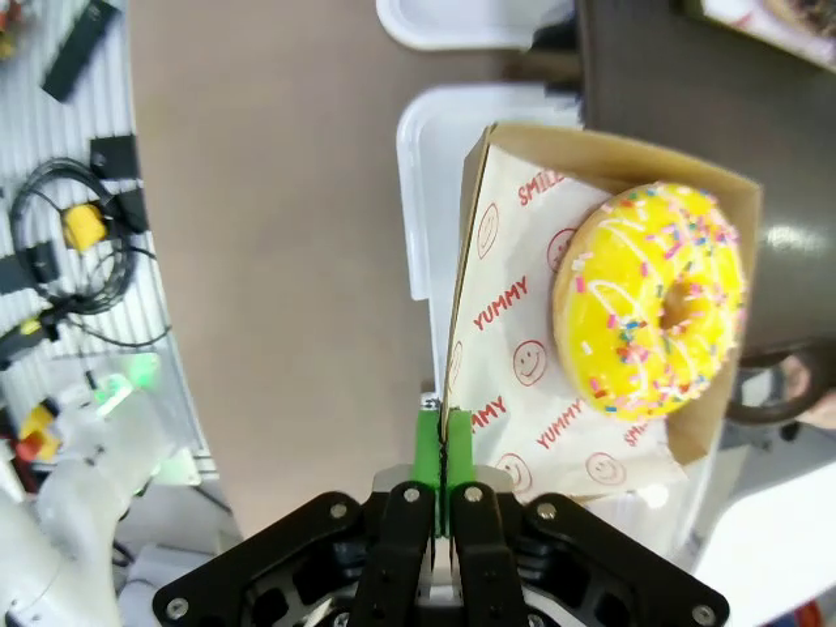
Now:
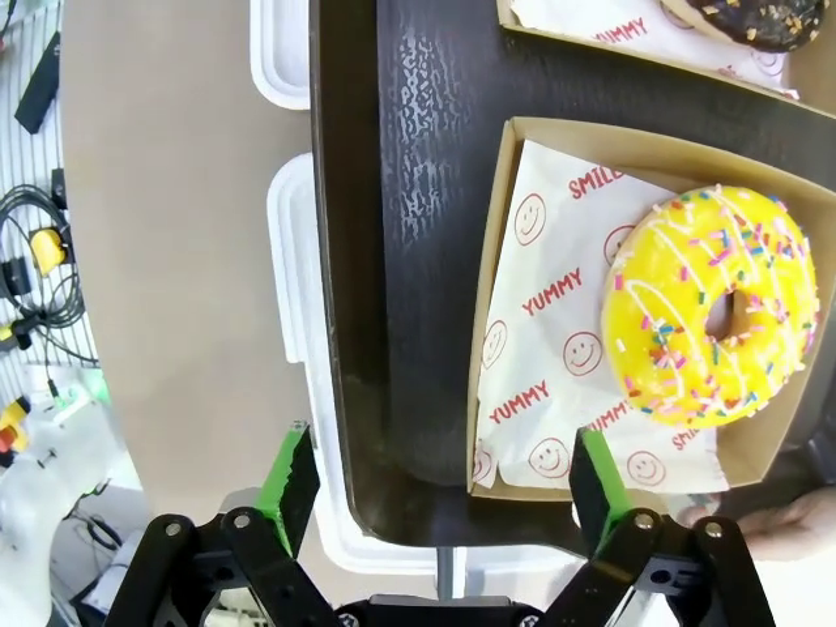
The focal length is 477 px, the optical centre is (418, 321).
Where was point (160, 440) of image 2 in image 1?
[244, 412]
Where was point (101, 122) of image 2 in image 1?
[186, 65]
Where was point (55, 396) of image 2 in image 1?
[93, 389]
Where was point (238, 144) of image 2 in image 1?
[353, 85]
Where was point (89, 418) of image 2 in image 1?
[136, 408]
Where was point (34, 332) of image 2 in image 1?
[63, 322]
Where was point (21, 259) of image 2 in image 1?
[48, 242]
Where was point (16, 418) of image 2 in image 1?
[42, 423]
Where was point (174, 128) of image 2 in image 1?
[279, 70]
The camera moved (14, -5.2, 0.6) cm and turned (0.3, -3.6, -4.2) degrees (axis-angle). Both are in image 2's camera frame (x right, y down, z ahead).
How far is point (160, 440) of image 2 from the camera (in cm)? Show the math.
Match in image 1: (244, 412)
Lens distortion: too large to triangulate
Depth by eye: about 49.1 cm
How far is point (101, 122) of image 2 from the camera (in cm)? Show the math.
Match in image 1: (186, 65)
Lens distortion: too large to triangulate
Depth by eye: about 36.8 cm
